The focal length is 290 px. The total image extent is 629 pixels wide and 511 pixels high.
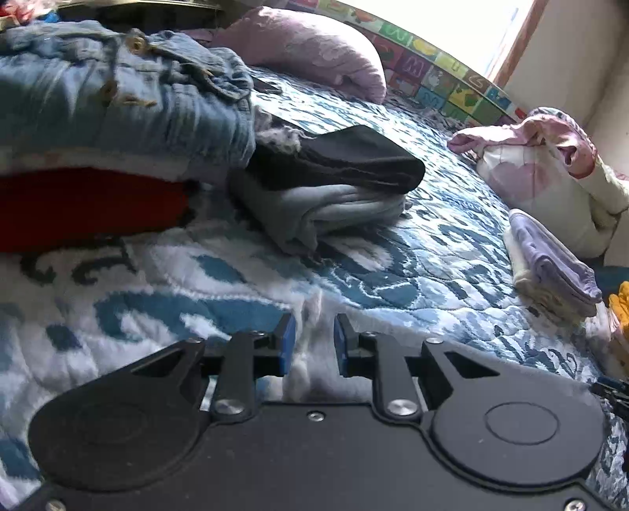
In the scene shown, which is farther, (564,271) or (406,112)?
(406,112)

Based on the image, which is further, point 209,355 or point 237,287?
point 237,287

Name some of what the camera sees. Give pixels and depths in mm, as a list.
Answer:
- colourful letter-tile panel (433, 67): 1251 mm
- mauve pillow (315, 43): 829 mm
- quilt (433, 256): 356 mm

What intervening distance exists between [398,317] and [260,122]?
224 mm

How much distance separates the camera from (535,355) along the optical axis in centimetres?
30.3

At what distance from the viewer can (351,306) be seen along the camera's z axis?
24.1 cm

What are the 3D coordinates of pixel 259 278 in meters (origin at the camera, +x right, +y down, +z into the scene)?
(-0.045, 0.021, 0.225)

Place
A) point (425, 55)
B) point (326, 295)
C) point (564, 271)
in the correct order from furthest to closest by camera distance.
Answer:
point (425, 55), point (564, 271), point (326, 295)

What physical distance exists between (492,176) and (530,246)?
596 millimetres

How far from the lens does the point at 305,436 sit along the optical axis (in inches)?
2.03

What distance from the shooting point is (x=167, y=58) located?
16.5 cm

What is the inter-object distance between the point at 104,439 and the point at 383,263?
0.291 meters

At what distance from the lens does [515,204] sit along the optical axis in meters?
0.796

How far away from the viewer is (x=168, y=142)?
0.533 feet

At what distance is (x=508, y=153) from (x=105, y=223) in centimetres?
107.2

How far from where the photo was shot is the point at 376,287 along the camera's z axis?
0.275 meters

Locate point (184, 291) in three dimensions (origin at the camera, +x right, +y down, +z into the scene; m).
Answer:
(-0.092, 0.028, 0.188)

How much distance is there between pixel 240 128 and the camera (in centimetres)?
19.8
